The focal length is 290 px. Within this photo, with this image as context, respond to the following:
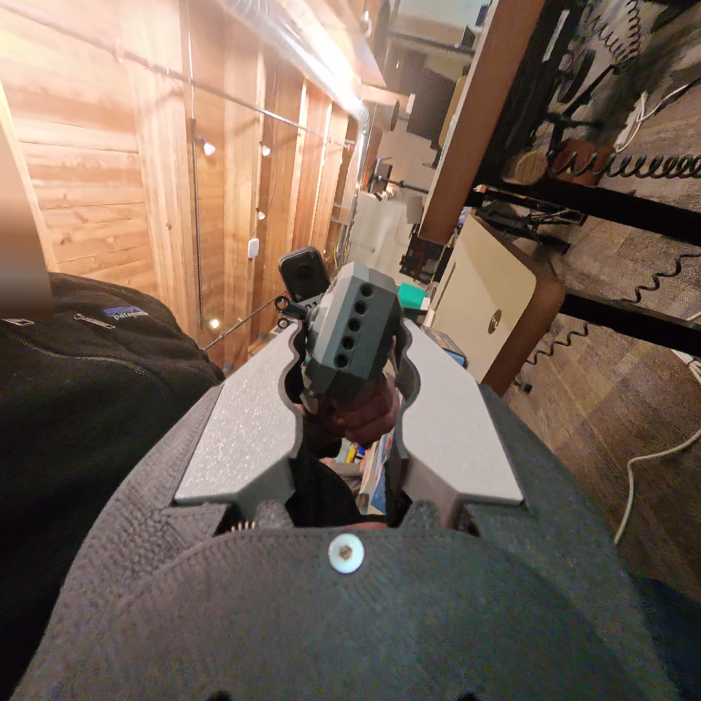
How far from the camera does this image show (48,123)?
192.2 cm

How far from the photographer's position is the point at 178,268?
3.024 m

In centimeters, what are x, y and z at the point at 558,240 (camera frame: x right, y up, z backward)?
(141.7, 75.1, -200.7)

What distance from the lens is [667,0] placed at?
1.532 m

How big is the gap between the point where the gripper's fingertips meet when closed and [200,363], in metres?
0.266

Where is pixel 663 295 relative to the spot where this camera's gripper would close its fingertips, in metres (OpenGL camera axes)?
(1.202, 0.196, -0.979)

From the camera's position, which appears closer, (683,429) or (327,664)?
(327,664)

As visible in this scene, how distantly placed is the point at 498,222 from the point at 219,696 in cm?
252.5

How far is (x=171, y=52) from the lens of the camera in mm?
2171

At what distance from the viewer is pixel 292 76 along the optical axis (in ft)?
13.110

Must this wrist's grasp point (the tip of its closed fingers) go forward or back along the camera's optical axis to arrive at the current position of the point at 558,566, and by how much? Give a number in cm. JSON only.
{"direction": "back", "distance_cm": 10.1}

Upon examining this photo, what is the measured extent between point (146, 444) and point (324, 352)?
0.191 meters

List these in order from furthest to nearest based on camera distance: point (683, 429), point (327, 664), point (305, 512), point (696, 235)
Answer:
point (683, 429) → point (696, 235) → point (305, 512) → point (327, 664)

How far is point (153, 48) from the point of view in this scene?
2.166 meters

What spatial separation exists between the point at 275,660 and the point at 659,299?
164.7cm

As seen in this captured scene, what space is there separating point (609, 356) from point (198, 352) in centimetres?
161.6

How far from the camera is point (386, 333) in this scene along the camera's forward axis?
5.12 inches

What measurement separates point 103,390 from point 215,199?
166.71 inches

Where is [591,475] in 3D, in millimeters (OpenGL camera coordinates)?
(966, -500, -1181)

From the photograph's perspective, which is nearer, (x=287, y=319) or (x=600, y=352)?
(x=287, y=319)

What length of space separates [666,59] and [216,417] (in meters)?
2.758

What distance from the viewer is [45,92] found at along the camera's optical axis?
1.863 meters

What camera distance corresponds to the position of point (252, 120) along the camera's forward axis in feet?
10.927

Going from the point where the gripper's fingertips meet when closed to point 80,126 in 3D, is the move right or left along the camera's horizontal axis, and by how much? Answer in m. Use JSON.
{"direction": "left", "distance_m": 1.927}

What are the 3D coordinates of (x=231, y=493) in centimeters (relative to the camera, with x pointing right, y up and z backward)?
(-2.5, -3.0, -6.2)

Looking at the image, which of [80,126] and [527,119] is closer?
[527,119]

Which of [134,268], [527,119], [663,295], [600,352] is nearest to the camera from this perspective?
[663,295]
